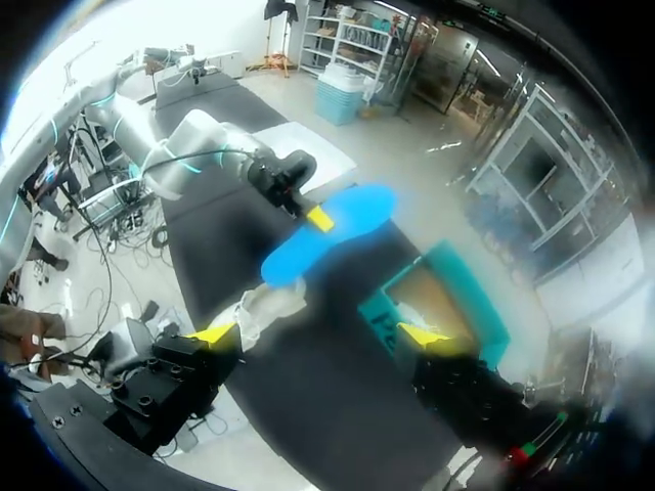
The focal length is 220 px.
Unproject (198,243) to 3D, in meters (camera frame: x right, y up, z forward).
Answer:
(-0.371, 0.012, 0.579)

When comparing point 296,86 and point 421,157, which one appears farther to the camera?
point 296,86

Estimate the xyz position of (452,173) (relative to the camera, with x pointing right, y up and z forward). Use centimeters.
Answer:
(181.7, 102.7, 244.5)

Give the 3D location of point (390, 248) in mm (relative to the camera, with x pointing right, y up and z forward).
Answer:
(227, 0, 680)

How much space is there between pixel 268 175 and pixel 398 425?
0.68 meters

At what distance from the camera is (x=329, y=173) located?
2.195 feet

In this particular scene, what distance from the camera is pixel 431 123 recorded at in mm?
3244

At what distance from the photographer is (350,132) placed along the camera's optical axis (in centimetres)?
243.9

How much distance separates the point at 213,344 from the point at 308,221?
0.27 m

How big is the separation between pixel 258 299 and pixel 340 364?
0.26m

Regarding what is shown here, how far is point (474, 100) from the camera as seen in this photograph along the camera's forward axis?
393.7cm

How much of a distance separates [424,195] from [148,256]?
2602mm

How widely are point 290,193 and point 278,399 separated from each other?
462 millimetres

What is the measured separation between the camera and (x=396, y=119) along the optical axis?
295.1 centimetres

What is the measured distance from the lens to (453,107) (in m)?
4.31

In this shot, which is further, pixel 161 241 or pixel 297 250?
pixel 161 241

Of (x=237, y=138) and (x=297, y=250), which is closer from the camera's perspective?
(x=297, y=250)

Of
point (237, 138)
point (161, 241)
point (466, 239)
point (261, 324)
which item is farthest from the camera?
point (466, 239)

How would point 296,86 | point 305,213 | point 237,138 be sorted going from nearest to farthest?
point 305,213 < point 237,138 < point 296,86

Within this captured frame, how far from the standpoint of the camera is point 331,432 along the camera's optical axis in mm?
391

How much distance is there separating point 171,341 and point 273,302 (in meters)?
0.44

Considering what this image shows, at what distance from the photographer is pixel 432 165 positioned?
2.42m

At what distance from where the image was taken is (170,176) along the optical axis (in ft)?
1.03
